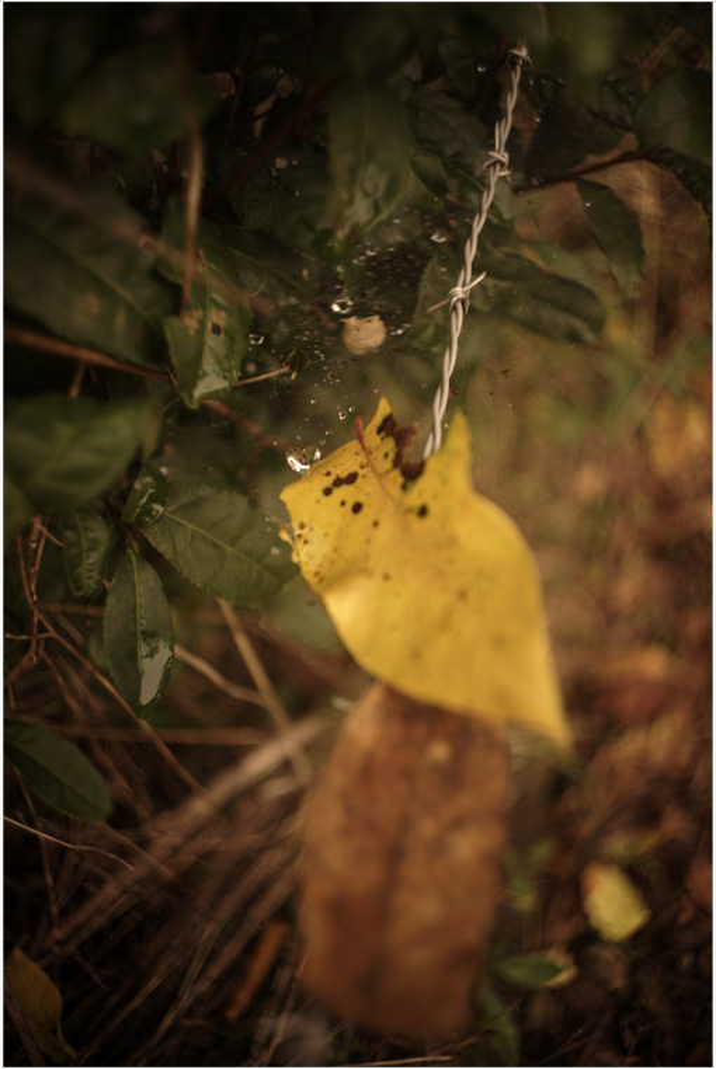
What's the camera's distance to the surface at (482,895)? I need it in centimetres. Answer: It's 19.4 centimetres away.
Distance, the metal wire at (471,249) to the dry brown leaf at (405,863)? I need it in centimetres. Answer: About 19.3 centimetres, straight-line.
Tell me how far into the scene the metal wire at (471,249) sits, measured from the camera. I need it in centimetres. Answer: I'd estimate 23.5 centimetres.
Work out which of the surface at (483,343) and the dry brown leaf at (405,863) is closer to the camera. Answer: The dry brown leaf at (405,863).
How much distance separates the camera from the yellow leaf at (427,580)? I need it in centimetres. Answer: Maybe 19.9 centimetres.
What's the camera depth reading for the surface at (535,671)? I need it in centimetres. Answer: I'd say 17.0 centimetres.
